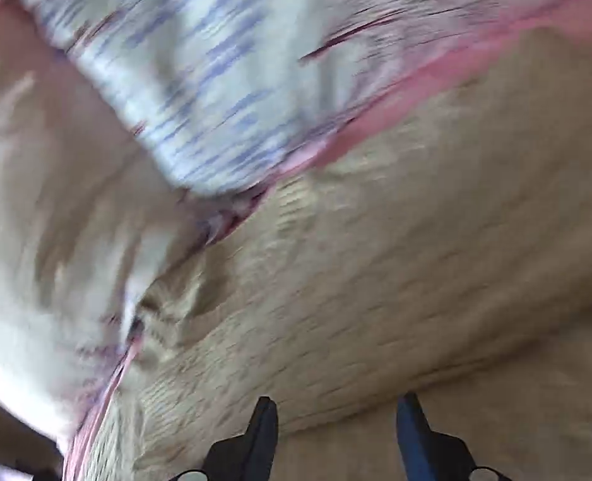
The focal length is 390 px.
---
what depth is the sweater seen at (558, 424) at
8.4cm
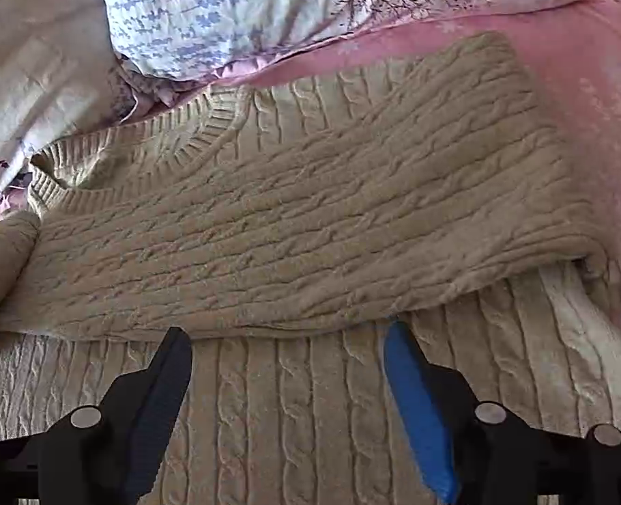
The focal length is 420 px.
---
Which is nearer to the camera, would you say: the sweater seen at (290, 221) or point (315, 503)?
Point (315, 503)
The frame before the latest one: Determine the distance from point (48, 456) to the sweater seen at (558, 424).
110.2cm
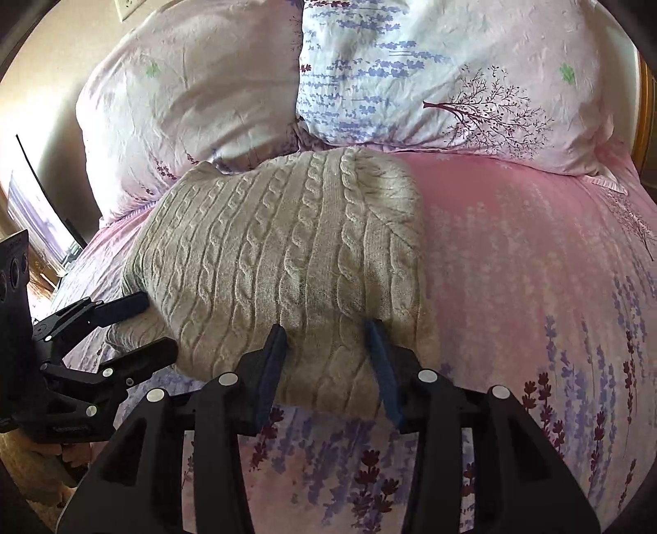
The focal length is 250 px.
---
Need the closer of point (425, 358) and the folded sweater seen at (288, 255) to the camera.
Point (425, 358)
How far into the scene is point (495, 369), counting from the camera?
10.6cm
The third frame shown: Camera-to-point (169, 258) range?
15.7cm
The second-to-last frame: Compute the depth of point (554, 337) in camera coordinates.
12.8cm
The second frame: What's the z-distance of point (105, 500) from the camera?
5.9cm
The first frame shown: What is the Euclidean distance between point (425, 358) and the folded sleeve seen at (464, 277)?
3.4cm
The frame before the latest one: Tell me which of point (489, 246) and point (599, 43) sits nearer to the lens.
Point (489, 246)
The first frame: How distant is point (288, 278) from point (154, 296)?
16.9cm
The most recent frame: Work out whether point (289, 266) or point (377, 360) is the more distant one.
Point (289, 266)
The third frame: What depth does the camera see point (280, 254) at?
13.5cm
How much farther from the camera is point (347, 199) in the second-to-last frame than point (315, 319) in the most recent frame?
7.0cm
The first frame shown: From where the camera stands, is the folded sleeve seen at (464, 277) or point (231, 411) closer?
The folded sleeve seen at (464, 277)
